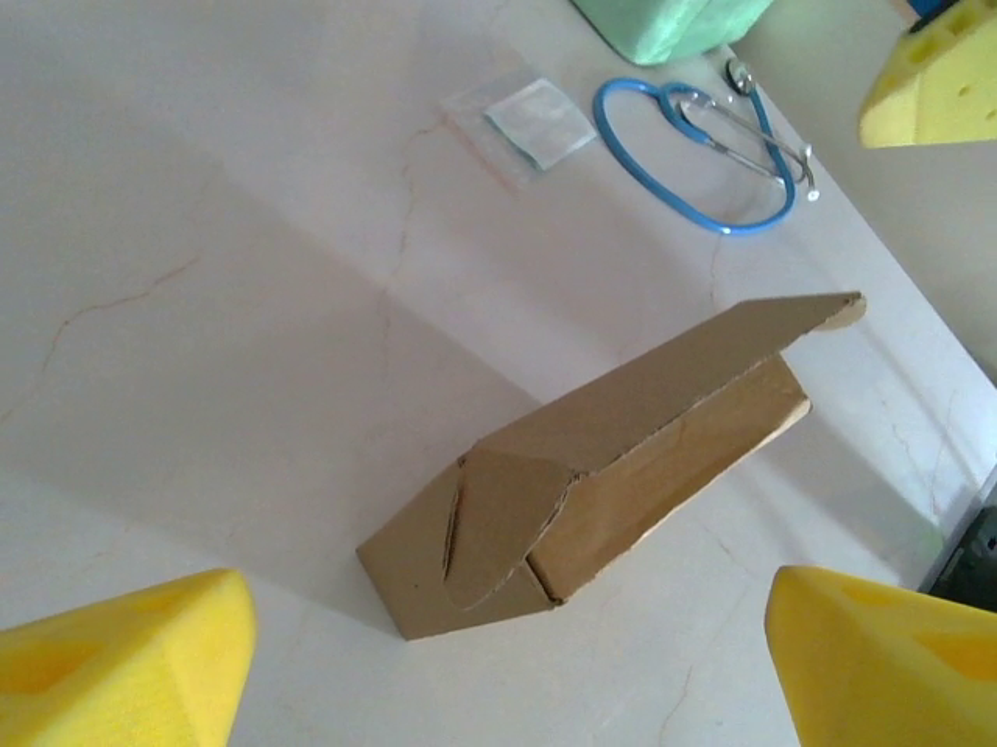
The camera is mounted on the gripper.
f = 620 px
For the paper box seen at x=555, y=494 to reach the stethoscope, which vertical direction in the image does it need to move?
up
is the paper box seen at x=555, y=494 too wide for a gripper opening of 0.076 m?
no
Toward the paper box seen at x=555, y=494: does the stethoscope go closer to the camera or farther from the camera?
closer
